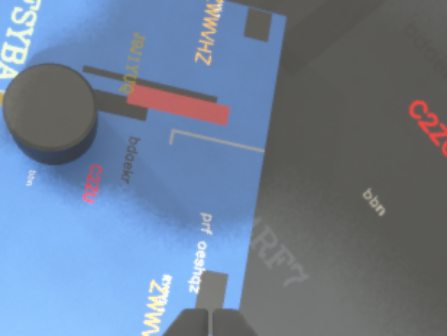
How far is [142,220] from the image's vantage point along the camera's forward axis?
0.226 m

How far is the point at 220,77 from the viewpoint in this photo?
24.5 centimetres

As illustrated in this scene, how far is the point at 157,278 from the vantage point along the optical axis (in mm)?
223

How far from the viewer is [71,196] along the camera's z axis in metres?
0.223

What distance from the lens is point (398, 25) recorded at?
0.292 m

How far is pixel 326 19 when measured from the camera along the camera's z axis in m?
0.284
